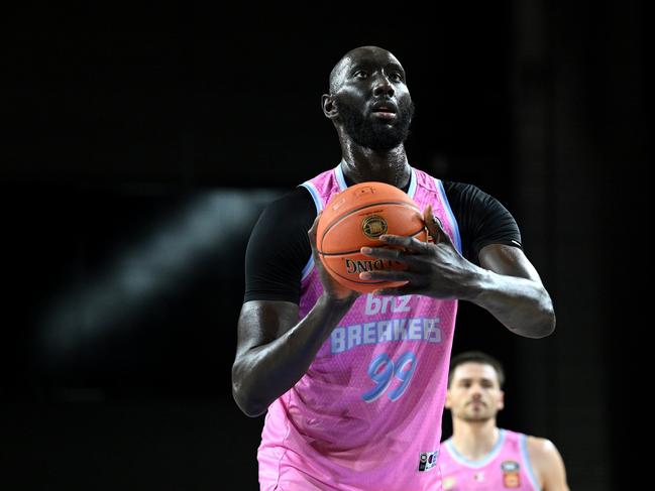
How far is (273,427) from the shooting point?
589 centimetres

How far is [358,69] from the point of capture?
577 centimetres

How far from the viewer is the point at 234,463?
14109 millimetres

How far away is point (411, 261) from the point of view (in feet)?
13.6

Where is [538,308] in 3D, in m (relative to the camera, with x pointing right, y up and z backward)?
(0.50, -0.15, -4.85)

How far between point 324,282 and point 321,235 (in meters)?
0.12

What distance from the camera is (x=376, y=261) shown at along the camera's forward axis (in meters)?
4.24

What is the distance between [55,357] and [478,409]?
357 centimetres

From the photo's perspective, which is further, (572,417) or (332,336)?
(572,417)

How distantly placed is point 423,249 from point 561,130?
979 centimetres

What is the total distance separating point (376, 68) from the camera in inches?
226

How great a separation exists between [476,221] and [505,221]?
0.09 metres

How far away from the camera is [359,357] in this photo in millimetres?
5535

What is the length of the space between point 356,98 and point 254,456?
875 centimetres

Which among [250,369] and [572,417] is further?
[572,417]

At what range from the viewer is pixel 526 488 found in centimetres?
1161

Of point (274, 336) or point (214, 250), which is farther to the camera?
point (214, 250)

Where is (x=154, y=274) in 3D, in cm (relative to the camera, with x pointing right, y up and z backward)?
(-119, -20, -1399)

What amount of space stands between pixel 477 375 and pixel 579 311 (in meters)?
2.53

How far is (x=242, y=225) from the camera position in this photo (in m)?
14.1

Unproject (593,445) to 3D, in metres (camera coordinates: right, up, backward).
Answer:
(1.81, -1.36, -13.74)
